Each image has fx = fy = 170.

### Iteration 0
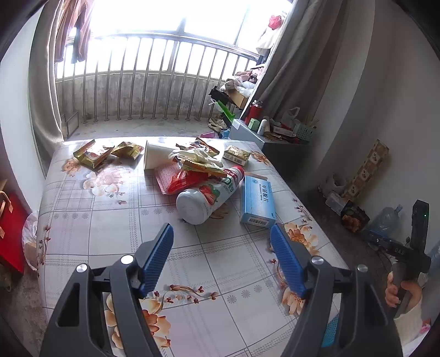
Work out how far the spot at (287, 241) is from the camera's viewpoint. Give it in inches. About 3.6 in.
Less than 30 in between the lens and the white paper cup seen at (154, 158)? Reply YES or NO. YES.
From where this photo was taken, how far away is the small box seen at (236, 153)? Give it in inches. About 20.0 in.

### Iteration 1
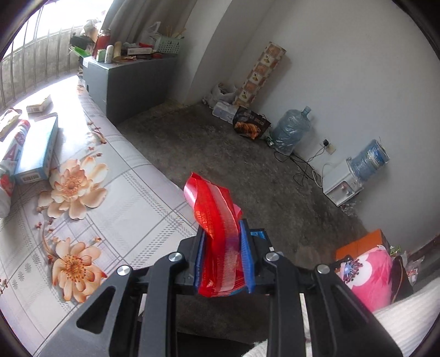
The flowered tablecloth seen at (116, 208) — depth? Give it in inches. About 7.6 in.
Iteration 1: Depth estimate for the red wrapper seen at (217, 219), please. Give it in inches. About 4.1 in.
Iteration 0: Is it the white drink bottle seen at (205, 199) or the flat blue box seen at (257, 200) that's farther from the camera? The flat blue box.
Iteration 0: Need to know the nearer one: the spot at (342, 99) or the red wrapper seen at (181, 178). The red wrapper seen at (181, 178).
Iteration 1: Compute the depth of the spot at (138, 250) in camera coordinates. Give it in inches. About 7.1 in.
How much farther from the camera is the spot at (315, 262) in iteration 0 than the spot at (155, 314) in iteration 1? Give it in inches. 1.1 in.
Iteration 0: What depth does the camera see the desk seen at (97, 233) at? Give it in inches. About 8.8 in.
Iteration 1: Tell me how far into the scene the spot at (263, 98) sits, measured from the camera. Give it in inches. About 59.1 in.
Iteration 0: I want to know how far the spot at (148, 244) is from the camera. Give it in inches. About 3.4 in.
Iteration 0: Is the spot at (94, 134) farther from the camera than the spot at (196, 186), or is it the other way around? The spot at (94, 134).
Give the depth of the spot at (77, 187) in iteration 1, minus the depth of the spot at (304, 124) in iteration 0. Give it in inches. -39.5 in.
